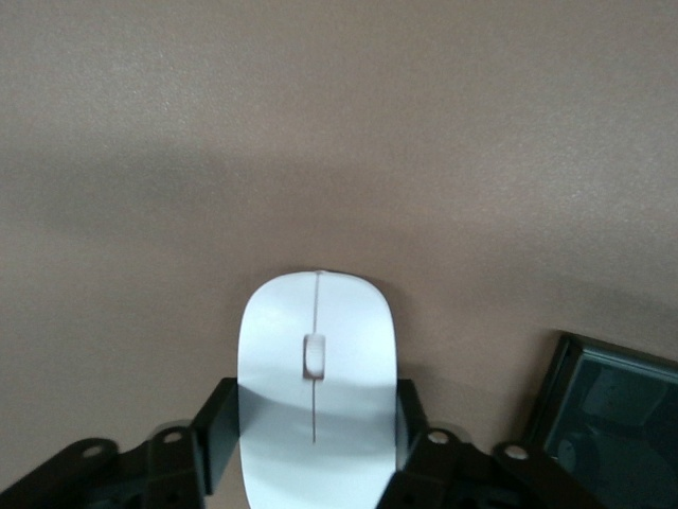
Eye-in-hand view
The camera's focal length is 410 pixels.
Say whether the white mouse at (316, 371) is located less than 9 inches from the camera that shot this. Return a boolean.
True
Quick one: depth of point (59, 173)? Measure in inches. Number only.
6.2
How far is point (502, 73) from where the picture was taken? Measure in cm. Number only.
13.6
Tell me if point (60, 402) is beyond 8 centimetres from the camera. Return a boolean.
True
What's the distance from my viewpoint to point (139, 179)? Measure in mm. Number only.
155
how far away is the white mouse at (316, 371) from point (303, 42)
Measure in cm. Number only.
11.3
